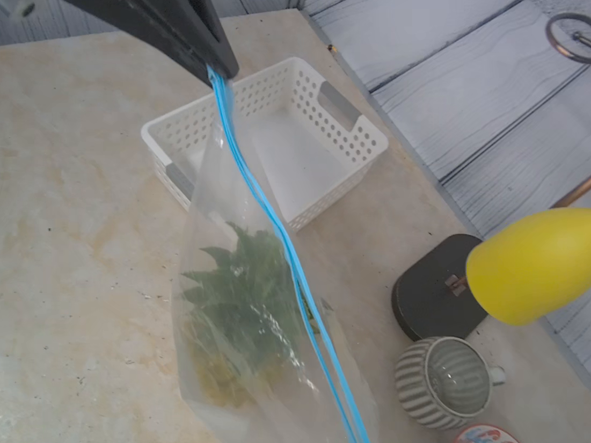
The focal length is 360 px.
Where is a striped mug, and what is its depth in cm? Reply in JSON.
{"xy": [447, 380], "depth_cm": 40.6}
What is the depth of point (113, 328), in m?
0.413
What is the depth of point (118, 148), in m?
0.510
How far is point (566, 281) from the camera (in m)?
0.280
